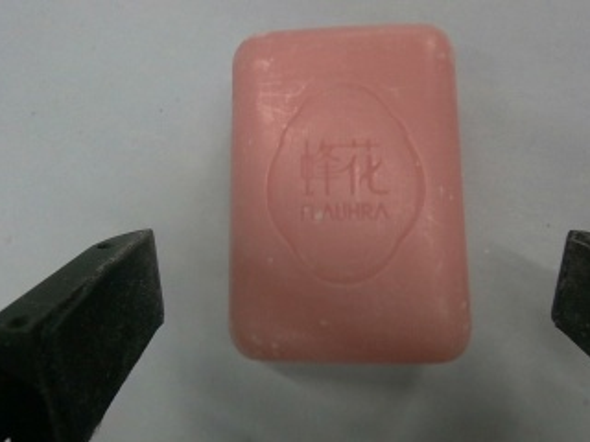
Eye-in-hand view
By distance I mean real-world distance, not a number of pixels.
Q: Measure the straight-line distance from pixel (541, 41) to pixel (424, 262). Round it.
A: 3 inches
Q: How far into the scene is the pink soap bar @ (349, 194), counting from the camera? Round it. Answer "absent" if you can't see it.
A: Around 3 inches.
